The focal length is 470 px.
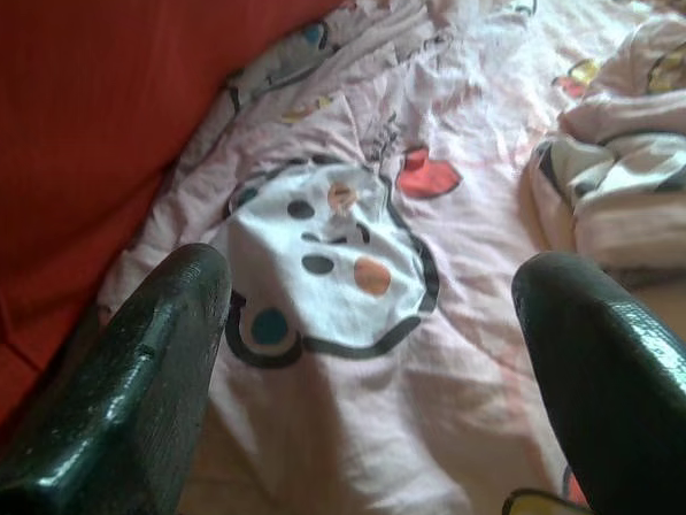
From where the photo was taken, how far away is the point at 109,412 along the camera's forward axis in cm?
5.5

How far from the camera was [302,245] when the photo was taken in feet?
1.094

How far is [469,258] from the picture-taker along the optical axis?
1.149 feet

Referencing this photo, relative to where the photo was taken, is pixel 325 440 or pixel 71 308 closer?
pixel 325 440

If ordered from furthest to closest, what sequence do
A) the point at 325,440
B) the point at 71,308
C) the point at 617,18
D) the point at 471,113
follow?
the point at 617,18, the point at 471,113, the point at 71,308, the point at 325,440

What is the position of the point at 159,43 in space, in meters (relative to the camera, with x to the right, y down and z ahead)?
(-0.106, -0.123, 0.263)

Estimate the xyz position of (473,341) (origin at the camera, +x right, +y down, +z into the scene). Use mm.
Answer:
(84, 54, 299)

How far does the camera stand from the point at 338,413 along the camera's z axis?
0.267 m

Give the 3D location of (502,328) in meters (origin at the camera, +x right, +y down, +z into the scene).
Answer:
(0.104, 0.046, 0.305)

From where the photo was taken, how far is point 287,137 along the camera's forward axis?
1.410 ft

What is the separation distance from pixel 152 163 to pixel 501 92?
14.65 inches

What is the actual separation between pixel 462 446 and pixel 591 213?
169 mm

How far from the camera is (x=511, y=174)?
0.425 m

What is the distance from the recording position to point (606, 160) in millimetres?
338

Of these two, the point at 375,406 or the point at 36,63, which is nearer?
the point at 36,63

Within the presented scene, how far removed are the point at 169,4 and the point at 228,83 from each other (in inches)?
11.52

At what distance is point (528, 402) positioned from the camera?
0.884 feet

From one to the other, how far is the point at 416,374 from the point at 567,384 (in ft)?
0.701

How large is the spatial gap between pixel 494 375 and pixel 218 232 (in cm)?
21.5

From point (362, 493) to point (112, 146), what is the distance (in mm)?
252

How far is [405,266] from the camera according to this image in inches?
13.35

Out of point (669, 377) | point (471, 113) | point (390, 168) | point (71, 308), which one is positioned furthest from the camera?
point (471, 113)

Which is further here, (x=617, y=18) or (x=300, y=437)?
(x=617, y=18)
